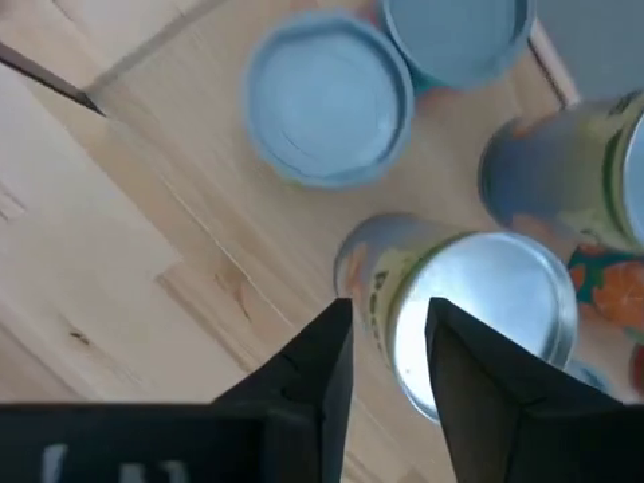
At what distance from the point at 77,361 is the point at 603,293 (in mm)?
298

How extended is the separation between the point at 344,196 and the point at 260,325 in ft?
0.335

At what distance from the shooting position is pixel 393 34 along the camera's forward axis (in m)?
0.164

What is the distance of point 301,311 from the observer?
0.232m

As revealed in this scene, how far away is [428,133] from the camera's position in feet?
0.750

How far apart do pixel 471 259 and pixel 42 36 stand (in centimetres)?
24.2

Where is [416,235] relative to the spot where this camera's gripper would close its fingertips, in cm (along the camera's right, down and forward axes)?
(1.9, -2.2, 5.6)

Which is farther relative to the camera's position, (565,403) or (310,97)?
(310,97)

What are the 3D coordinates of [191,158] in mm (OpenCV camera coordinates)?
(-62, -39, 210)

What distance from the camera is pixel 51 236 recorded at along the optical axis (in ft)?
0.804

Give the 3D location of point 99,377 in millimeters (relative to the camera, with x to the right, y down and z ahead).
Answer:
(-130, 80, 259)

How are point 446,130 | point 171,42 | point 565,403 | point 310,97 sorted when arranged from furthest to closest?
point 446,130 → point 171,42 → point 310,97 → point 565,403

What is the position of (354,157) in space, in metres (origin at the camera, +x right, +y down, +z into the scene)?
(0.013, -0.033, 0.170)

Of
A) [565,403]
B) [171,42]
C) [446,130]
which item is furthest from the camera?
[446,130]

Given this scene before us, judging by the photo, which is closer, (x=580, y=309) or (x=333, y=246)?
(x=333, y=246)

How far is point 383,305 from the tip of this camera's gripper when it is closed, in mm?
40

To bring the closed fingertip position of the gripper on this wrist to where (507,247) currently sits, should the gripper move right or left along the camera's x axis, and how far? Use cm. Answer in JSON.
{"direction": "right", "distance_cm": 4.5}

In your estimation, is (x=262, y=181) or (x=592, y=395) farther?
(x=262, y=181)

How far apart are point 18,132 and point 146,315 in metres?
0.118

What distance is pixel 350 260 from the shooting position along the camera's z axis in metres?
0.207

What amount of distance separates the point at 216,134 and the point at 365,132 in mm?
79

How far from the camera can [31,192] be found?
241mm

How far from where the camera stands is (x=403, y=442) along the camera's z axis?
302 millimetres

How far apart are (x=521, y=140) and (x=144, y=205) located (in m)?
0.204

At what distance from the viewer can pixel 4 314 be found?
0.246 meters

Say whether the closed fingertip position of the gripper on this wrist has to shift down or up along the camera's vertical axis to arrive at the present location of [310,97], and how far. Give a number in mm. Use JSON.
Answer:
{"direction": "up", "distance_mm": 74}

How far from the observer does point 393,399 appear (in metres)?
0.250
